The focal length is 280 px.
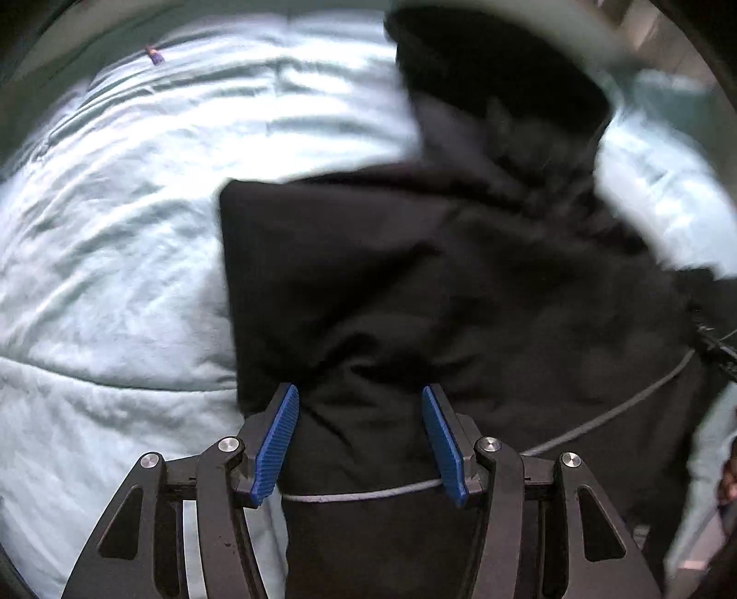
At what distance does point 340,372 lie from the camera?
125 millimetres

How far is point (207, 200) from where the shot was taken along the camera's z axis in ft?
0.48

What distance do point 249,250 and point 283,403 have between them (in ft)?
0.22

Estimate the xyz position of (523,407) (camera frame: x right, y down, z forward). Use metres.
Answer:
(0.085, 0.049, 0.128)

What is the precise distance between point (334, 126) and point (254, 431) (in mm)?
202

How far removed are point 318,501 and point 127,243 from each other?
181 millimetres

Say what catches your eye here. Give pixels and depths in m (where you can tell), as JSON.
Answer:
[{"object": "thin grey cord", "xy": [612, 414]}, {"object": "black jacket", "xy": [414, 285], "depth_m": 0.130}, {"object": "pale green bedspread", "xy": [114, 220]}]

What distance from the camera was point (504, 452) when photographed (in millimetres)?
70

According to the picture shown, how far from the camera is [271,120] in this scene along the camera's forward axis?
17.0 centimetres

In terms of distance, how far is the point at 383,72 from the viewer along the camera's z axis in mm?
209

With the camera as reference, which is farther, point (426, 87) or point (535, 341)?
point (426, 87)

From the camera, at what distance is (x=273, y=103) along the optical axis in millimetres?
176

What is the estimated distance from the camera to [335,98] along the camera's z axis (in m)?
0.19

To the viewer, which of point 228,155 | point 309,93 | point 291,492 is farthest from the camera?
point 309,93

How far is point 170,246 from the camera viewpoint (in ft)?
0.44

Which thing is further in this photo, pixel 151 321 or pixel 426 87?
pixel 426 87

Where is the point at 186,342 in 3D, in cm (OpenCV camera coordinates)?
(-9.1, 1.4, 12.6)
